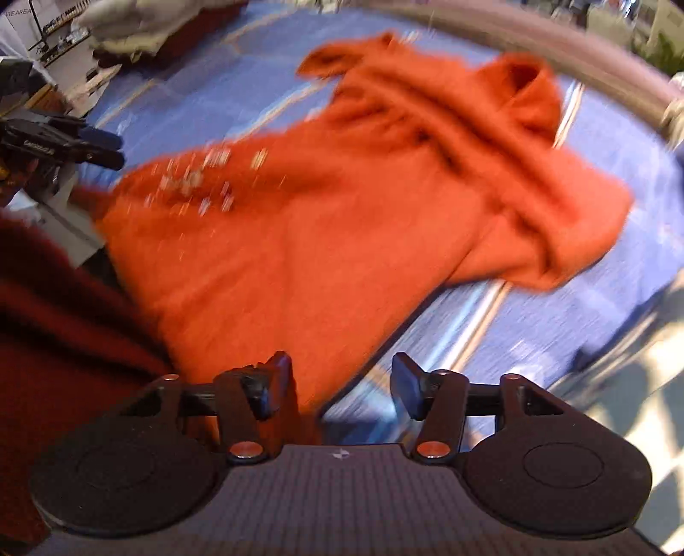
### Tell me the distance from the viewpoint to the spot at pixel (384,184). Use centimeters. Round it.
25 cm

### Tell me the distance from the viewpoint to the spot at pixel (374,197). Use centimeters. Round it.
25 cm

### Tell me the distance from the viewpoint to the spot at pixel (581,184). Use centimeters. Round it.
23 cm

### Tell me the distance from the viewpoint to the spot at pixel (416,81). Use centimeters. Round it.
26 cm

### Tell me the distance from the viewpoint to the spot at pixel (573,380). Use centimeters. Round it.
16 cm

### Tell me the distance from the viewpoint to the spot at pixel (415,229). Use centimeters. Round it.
24 cm

